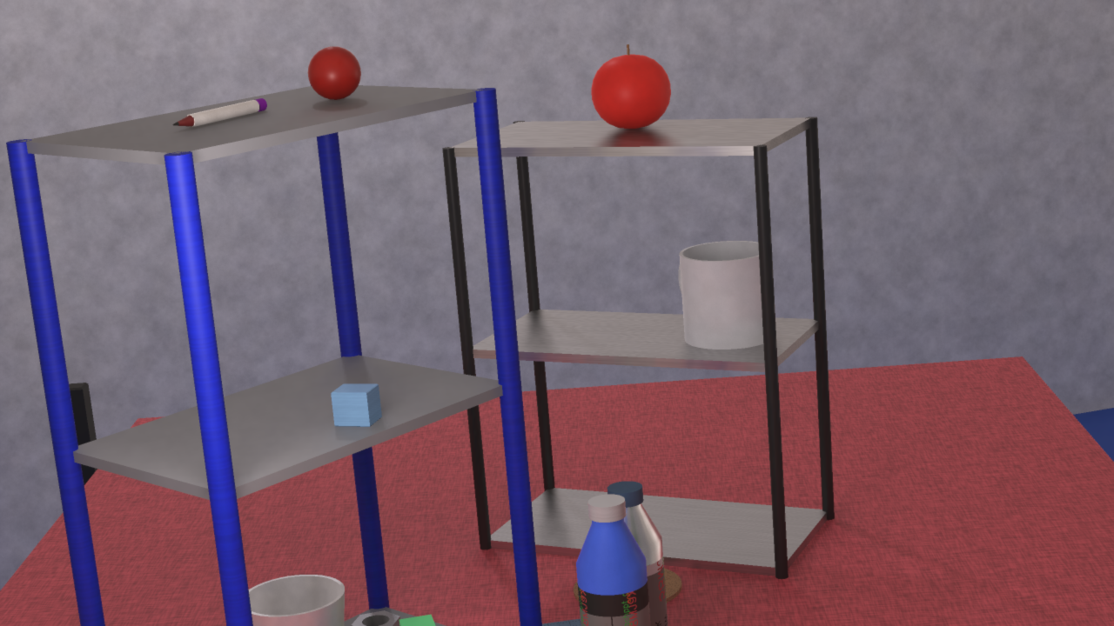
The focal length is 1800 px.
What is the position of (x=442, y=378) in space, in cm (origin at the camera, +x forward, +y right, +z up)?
(153.8, -9.8, -5.6)

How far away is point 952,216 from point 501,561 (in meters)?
3.076

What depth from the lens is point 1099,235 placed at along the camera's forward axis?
477.5 cm

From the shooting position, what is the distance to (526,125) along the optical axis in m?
1.852

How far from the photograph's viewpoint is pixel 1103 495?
73.06 inches

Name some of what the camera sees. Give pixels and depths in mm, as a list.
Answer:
- pen (223, 113): 1384 mm
- block (356, 405): 1418 mm

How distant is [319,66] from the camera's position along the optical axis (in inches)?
56.58

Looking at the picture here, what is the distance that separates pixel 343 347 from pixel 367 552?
0.198 metres

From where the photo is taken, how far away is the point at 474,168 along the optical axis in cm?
428.6

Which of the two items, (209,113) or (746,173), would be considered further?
(746,173)

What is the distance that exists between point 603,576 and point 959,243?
11.173ft

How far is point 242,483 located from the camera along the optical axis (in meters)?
1.310

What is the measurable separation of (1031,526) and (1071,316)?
315.6cm

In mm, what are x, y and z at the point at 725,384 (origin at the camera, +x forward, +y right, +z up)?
(2339, 218, -93)

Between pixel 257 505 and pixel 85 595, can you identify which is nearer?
pixel 85 595

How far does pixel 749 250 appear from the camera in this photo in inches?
69.88

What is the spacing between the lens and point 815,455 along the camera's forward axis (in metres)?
2.046

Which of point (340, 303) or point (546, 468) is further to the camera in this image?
point (546, 468)
